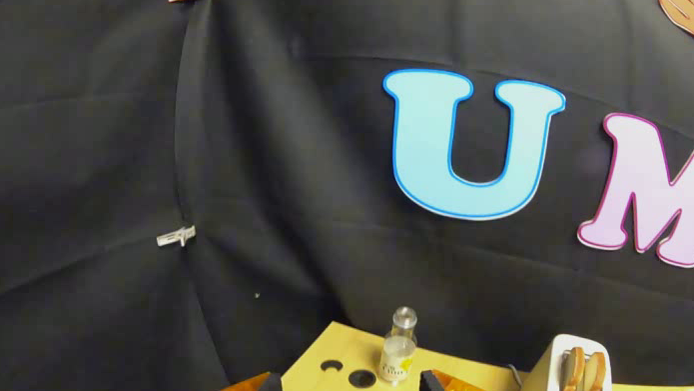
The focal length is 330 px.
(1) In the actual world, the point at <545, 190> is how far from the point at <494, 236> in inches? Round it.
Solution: about 6 inches
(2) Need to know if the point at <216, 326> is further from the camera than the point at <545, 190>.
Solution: yes
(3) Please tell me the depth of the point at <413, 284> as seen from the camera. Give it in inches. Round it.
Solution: about 25 inches
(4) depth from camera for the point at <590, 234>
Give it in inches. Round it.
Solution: about 19 inches
